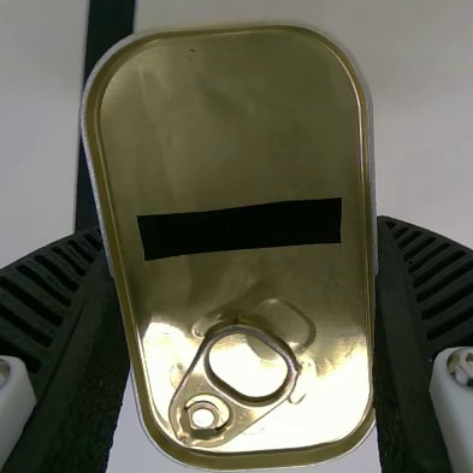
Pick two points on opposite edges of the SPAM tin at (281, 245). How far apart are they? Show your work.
Physical span ≈ 5.5 cm
Edges: (108, 257), (376, 239)
Apparent span = √((376 − 108)² + (257 − 239)²) = 269 px
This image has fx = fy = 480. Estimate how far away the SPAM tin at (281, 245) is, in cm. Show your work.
Depth = focal length × physical span ÷ apparent span = 480 × 5.5 ÷ 269 = 9.8 cm
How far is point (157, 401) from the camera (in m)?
0.102
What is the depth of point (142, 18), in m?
0.196
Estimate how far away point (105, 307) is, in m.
0.088
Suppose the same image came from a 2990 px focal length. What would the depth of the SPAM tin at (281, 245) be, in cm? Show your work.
Depth = focal length × physical span ÷ apparent span = 2990 × 5.5 ÷ 269 = 61.1 cm
